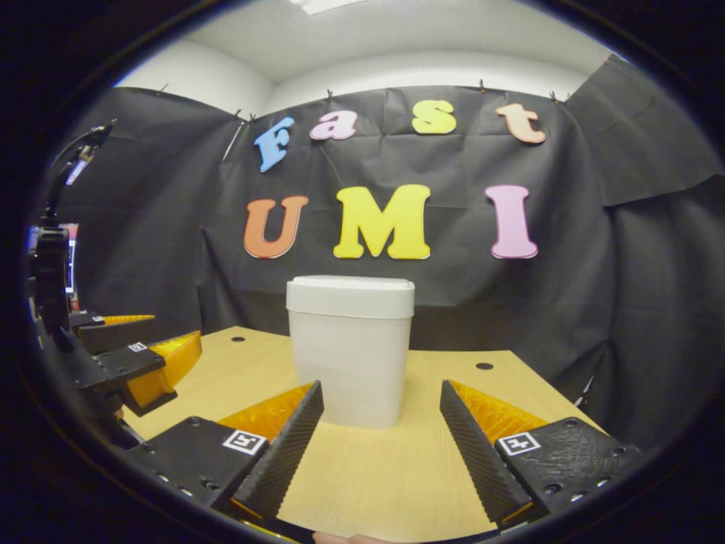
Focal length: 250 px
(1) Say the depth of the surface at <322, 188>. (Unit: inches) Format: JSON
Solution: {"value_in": 37.0}
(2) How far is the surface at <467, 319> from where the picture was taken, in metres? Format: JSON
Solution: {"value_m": 0.755}
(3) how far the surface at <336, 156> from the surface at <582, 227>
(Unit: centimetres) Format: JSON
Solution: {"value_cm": 104.0}
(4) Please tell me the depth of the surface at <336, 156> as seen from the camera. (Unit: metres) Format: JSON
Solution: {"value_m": 0.932}
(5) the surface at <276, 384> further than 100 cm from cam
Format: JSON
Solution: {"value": false}
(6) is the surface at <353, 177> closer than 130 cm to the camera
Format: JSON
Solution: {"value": true}
